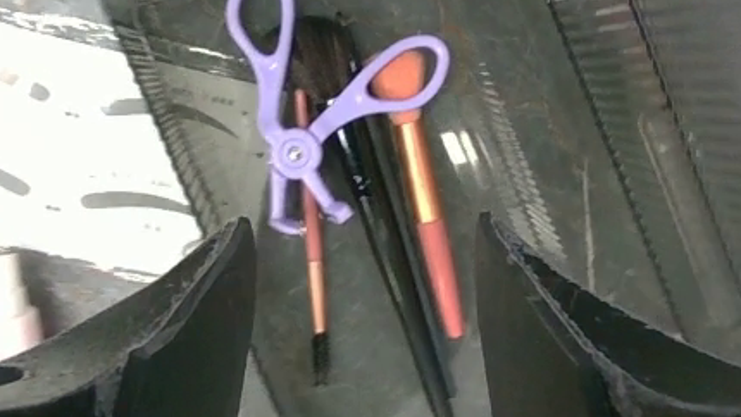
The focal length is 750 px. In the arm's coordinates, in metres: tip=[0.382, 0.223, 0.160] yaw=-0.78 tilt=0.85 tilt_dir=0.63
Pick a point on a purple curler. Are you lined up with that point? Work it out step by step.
Purple curler: pixel (297, 142)
Spot straight below the gripper: (305, 180)
Offset right in the image ≈ -0.003 m
Offset up in the image ≈ 0.014 m
Image right, in the arm's axes = (cos(yaw), sin(yaw)) = (cos(-0.78), sin(-0.78)) = (0.711, -0.703)
Image up, in the arm's axes = (-sin(yaw), cos(yaw)) = (0.703, 0.711)
Move = offset right · image right + offset up · image up = -0.003 · (0.711, -0.703) + 0.014 · (0.703, 0.711) = (0.008, 0.012) m
New position = tip + move = (0.382, 0.223) + (0.008, 0.012) = (0.390, 0.235) m
Distance to move = √(0.008² + 0.012²) = 0.014 m
Lined up (within 0.02 m)? 0.014 < 0.02, so yes
